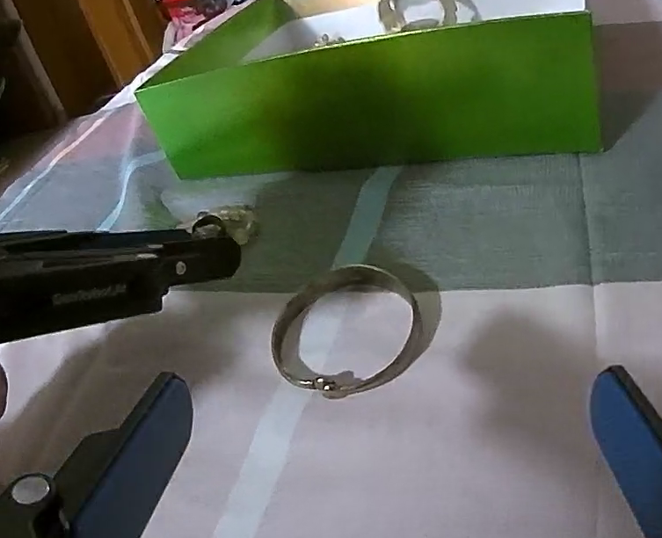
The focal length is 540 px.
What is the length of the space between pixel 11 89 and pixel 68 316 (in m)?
4.73

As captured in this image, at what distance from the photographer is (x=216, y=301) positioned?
254 millimetres

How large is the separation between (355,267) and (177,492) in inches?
4.74

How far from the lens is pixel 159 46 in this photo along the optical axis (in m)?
3.13

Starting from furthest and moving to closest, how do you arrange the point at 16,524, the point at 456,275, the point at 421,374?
the point at 456,275, the point at 421,374, the point at 16,524

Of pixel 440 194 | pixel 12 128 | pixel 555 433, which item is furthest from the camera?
pixel 12 128

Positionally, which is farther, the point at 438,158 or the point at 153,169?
the point at 153,169

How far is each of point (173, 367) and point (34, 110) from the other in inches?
178.91

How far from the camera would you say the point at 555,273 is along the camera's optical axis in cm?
19.6

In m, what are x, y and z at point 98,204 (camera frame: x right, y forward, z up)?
(-0.182, 0.393, 0.047)

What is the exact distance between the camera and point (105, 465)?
83mm

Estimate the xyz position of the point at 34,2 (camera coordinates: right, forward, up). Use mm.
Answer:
(-2267, 3225, 1892)

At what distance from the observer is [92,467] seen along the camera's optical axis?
0.270 feet

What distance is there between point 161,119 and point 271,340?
186 millimetres

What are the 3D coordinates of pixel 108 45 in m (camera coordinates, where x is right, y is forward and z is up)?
(-1.483, 3.096, 1.406)

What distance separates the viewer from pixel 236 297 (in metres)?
0.25

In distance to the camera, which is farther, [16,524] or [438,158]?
[438,158]

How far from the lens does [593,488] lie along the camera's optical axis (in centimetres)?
13.3

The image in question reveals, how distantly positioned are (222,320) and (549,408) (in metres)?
0.15

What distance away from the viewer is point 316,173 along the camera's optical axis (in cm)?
30.9

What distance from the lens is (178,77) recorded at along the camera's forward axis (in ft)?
1.16

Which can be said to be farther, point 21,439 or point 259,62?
point 259,62

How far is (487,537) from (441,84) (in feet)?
0.65
